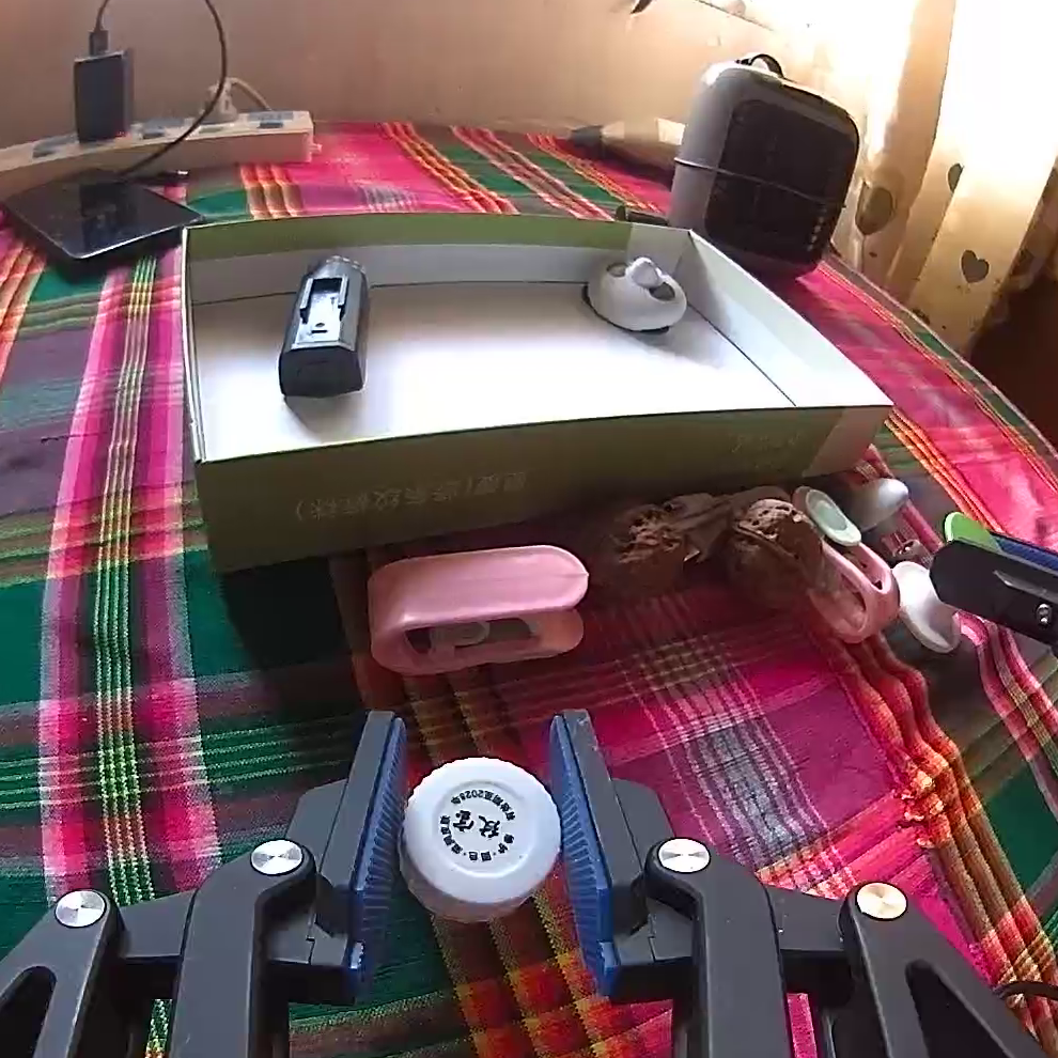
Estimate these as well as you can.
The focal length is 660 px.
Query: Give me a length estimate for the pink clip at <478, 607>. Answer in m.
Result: 0.046
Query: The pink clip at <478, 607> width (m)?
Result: 0.026
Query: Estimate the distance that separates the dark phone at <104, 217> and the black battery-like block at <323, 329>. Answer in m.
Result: 0.196
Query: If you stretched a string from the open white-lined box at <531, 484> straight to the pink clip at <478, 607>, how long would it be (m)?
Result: 0.048
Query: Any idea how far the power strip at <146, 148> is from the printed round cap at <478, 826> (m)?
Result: 0.452
